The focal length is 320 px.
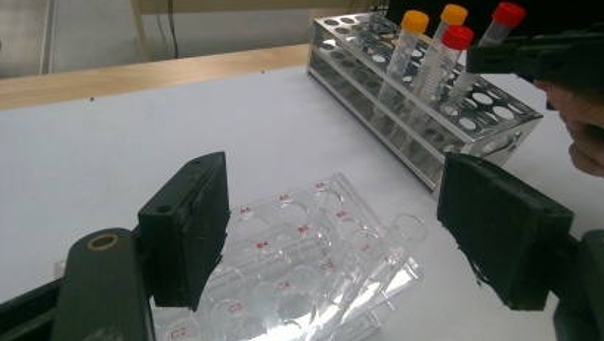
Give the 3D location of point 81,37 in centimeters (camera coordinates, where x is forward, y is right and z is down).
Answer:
(183.8, -128.6, -77.8)

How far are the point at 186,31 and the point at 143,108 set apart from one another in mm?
1932

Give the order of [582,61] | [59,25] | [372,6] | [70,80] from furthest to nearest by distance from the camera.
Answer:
[59,25] → [372,6] → [70,80] → [582,61]

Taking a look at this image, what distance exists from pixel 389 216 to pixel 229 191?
0.14m

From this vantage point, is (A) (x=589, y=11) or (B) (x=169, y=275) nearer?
(B) (x=169, y=275)

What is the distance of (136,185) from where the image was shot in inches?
10.41

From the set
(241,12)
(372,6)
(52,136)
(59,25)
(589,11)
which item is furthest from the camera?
(241,12)

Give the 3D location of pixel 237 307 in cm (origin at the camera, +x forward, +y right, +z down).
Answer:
(14.0, -2.8, 6.0)

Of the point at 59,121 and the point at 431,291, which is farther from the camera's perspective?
the point at 59,121

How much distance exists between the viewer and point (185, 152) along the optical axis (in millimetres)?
299

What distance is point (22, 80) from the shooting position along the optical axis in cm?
37.4

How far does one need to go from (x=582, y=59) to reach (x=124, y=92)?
1.415ft

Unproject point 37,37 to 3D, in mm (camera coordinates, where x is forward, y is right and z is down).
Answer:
(1768, -1486, -749)

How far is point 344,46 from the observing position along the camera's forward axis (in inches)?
13.73

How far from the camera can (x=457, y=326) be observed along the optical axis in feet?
0.71

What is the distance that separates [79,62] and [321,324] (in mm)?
2009

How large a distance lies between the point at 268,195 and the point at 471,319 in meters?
0.18

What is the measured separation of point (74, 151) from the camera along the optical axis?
281 mm

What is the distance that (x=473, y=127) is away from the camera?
25.9 cm

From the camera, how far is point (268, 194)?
0.28 m

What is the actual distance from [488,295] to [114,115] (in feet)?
1.21

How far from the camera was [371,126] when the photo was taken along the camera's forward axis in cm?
34.8

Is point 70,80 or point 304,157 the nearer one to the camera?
point 304,157
